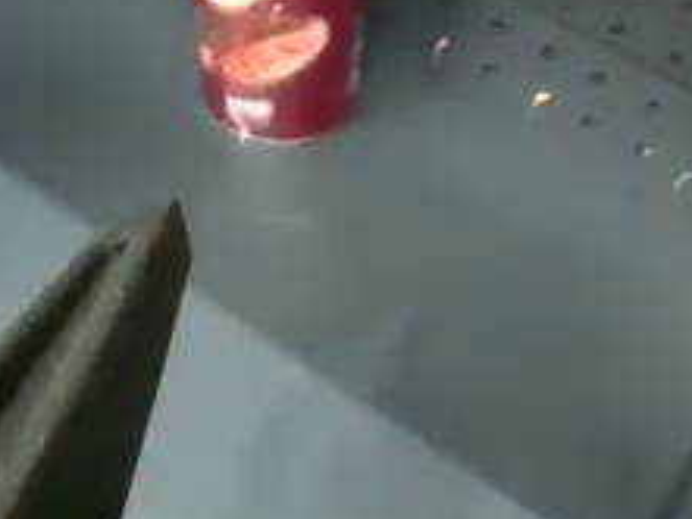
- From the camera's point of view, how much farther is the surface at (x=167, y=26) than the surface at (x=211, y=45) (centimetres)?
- The surface at (x=167, y=26) is 7.0 centimeters farther back.
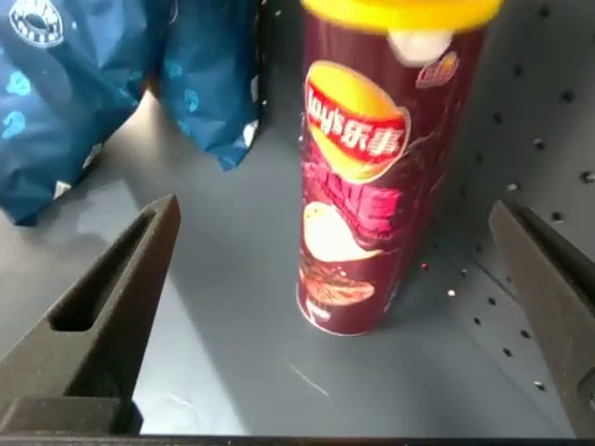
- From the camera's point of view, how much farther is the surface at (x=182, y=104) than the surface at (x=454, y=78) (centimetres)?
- The surface at (x=182, y=104) is 20.1 centimeters farther back.
